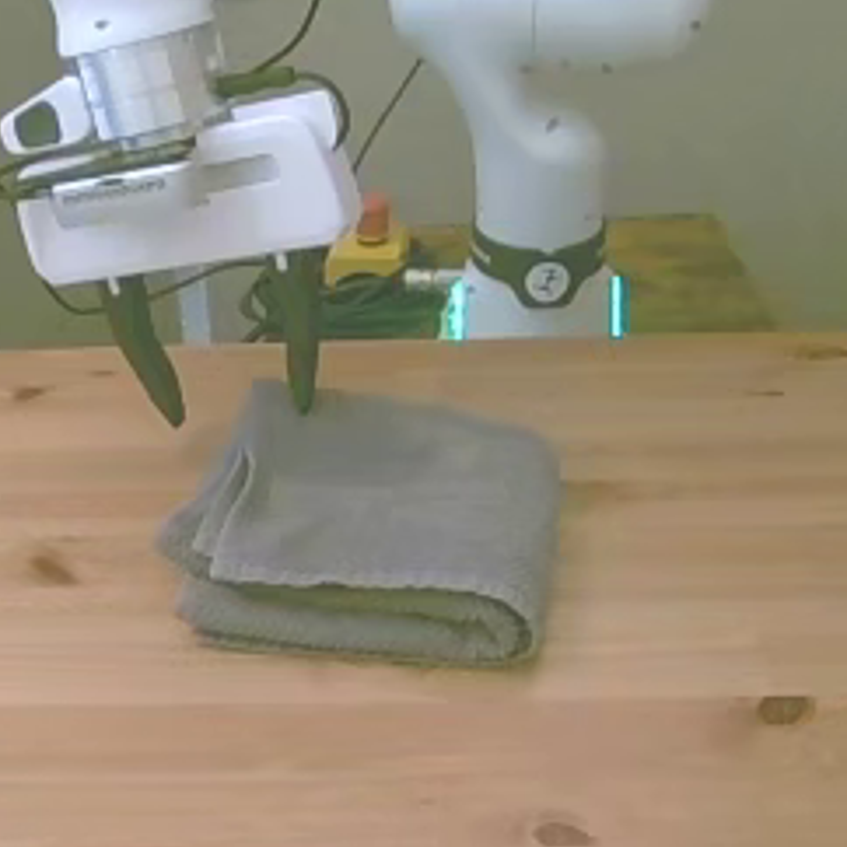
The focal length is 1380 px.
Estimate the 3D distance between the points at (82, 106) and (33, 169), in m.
0.061
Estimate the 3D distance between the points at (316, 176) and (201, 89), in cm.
7.7
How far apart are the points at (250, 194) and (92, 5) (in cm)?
12.5
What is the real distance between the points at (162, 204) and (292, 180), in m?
0.080
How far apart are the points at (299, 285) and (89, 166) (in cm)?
13.4
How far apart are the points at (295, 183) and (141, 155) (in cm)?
8.5
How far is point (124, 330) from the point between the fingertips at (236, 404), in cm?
7.9
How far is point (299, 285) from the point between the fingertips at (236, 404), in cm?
9.0
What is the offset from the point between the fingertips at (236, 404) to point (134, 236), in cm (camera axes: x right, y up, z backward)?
-5.4, 9.4, 4.6
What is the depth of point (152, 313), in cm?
82.6
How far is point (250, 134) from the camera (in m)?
0.733
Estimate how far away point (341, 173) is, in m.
0.747
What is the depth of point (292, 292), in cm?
77.4
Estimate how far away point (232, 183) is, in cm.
74.9
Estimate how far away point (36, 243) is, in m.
0.806
